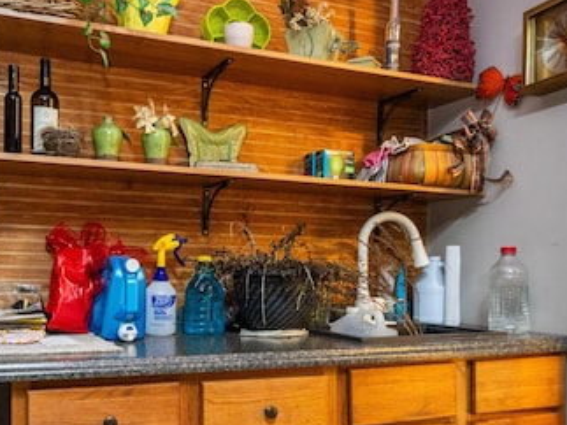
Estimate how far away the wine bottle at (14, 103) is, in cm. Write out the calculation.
Endpoints: (12, 63), (12, 153)
Real span: about 27.3 cm
Span in pixels = 153 - 63 = 90 px
Focal length: about 580 px
Depth = focal length * real span / span in pixels = 580 * 27.3 / 90 = 175.9 cm
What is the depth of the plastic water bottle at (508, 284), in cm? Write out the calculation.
Endpoints: (508, 245), (508, 332)
Real span: about 29.6 cm
Span in pixels = 332 - 245 = 87 px
Depth = focal length * real span / span in pixels = 580 * 29.6 / 87 = 197.3 cm
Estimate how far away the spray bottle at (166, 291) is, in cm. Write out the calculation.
Endpoints: (168, 233), (159, 336)
Real span: about 32.8 cm
Span in pixels = sqrt((168 - 159)^2 + (336 - 233)^2) = 103 px
Depth = focal length * real span / span in pixels = 580 * 32.8 / 103 = 184.7 cm
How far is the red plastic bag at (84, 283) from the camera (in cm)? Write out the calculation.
Endpoints: (85, 223), (84, 333)
Real span: about 33.9 cm
Span in pixels = sqrt((85 - 84)^2 + (333 - 223)^2) = 110 px
Depth = focal length * real span / span in pixels = 580 * 33.9 / 110 = 178.7 cm
